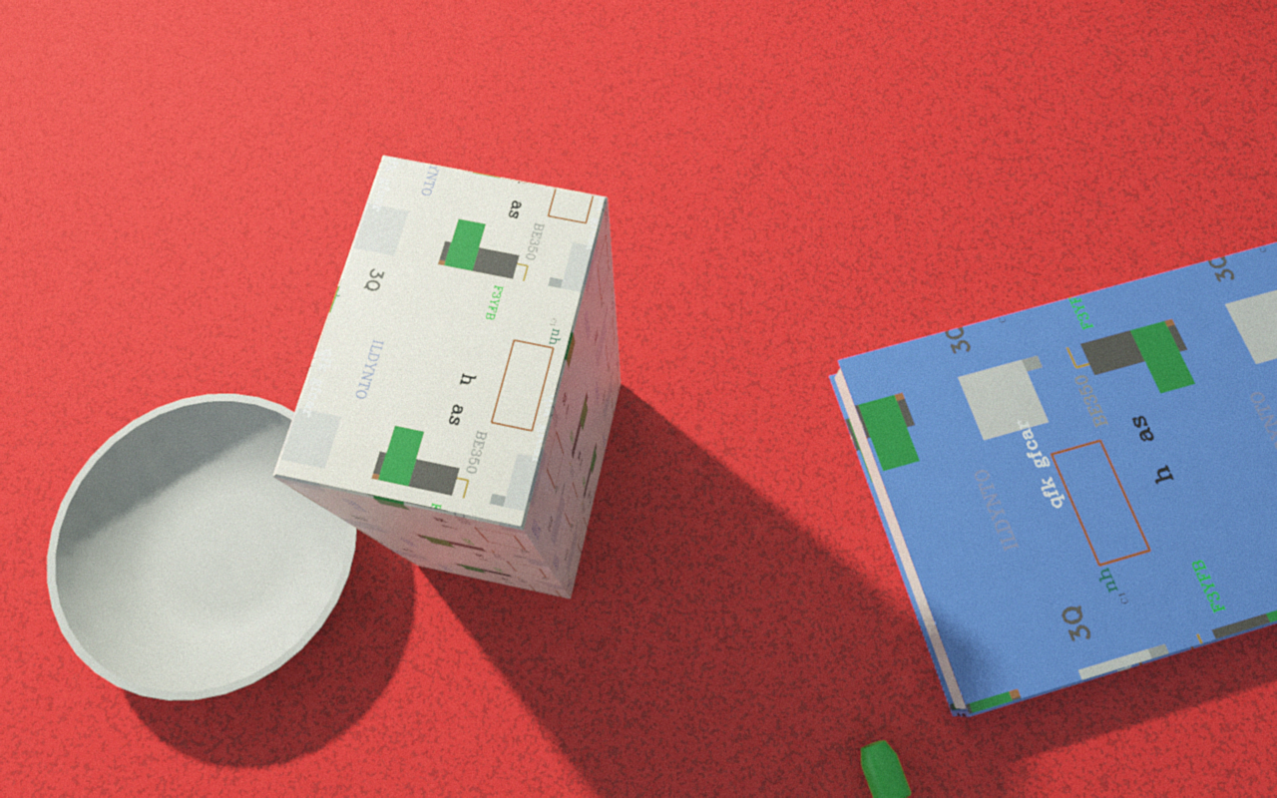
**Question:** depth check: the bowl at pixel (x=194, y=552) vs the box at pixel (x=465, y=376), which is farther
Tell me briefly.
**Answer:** Farther: the bowl

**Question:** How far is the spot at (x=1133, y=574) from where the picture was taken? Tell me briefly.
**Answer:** Roughly 36.8 cm.

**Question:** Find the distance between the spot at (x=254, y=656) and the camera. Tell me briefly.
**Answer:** Looks like 36.5 cm.

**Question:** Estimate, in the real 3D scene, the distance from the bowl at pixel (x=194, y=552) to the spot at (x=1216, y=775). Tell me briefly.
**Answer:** roughly 42.0 cm

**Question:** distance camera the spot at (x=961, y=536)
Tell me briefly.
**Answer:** About 37.3 cm from the camera.

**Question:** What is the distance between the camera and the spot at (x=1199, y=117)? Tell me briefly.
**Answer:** Close to 45.7 cm.

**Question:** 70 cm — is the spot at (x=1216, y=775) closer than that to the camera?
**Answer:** yes

